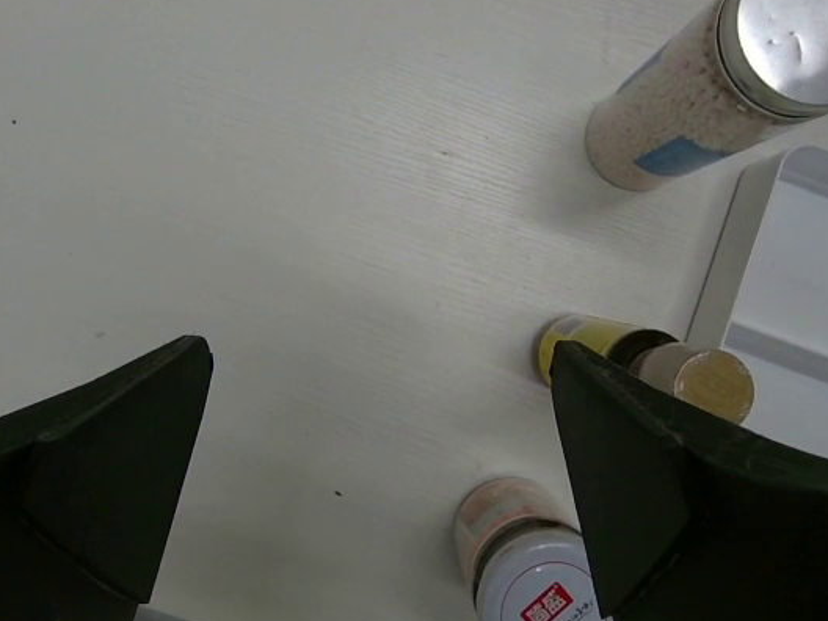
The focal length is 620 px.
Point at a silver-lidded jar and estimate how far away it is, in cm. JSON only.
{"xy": [795, 41], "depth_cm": 20.5}
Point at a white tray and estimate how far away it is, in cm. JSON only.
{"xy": [806, 294], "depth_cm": 34.9}
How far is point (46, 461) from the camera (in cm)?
8.3
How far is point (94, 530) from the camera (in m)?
0.097
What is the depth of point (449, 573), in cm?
34.1
